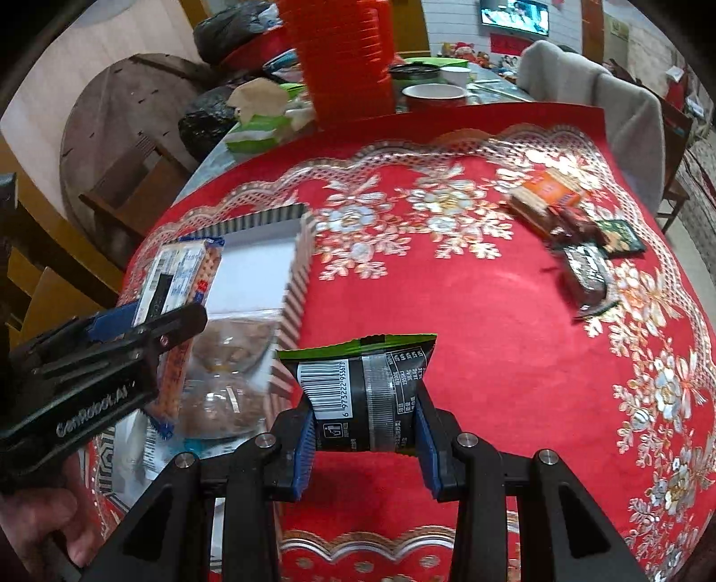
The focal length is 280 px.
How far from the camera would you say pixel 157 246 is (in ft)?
1.23

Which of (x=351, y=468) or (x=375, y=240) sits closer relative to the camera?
(x=351, y=468)

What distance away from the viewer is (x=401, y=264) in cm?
24.2

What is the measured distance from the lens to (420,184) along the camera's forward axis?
29.1cm

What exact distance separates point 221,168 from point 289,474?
594 mm

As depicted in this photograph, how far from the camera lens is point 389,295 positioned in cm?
23.0

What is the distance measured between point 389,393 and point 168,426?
0.426 ft

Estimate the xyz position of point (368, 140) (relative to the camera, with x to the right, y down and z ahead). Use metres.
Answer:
(0.011, -0.236, 0.317)

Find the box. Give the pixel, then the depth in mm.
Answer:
[297, 264], 225 mm

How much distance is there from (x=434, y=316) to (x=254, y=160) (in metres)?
0.35

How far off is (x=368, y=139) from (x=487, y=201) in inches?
7.06

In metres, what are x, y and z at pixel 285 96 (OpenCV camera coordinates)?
(-0.116, -0.341, 0.316)

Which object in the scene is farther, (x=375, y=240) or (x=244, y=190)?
(x=244, y=190)

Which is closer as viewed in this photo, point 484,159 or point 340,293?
point 340,293

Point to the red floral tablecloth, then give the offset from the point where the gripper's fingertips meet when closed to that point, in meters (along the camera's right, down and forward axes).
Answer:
(492, 335), offset (0.100, -0.022, 0.066)

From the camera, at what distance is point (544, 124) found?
0.844 feet

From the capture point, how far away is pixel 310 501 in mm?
164

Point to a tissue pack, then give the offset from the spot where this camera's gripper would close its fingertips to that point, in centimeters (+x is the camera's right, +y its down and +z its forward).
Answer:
(260, 129), offset (-16.1, -33.4, 21.6)

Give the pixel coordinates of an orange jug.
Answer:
(344,58)

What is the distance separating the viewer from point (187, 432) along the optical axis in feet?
0.53

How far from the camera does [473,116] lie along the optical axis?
0.27 m
